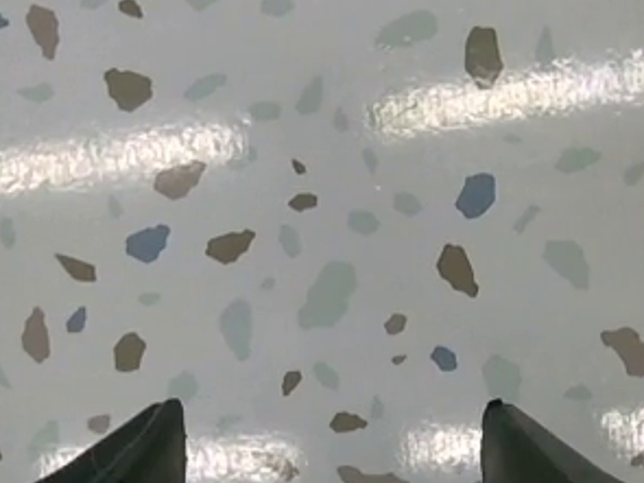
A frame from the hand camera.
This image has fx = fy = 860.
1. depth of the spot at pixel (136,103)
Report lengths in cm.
32.1 cm.
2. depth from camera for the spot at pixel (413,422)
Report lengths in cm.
29.9 cm.
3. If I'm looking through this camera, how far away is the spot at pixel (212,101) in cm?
31.5 cm.
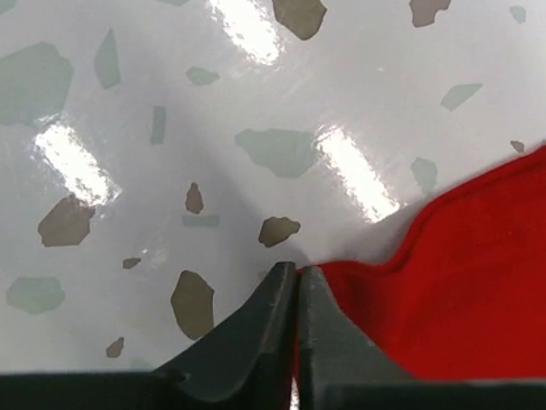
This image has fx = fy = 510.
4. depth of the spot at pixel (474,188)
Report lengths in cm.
15.1 cm.
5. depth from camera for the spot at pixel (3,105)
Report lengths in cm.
14.1 cm.
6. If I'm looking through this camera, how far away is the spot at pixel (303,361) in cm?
8.3 cm.
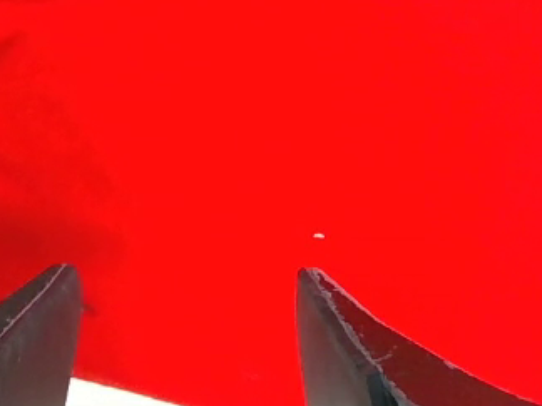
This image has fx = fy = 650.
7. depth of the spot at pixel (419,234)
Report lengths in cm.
28.5 cm.
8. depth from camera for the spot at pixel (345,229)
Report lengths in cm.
26.4 cm.
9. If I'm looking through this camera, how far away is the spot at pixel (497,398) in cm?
8.1 cm.
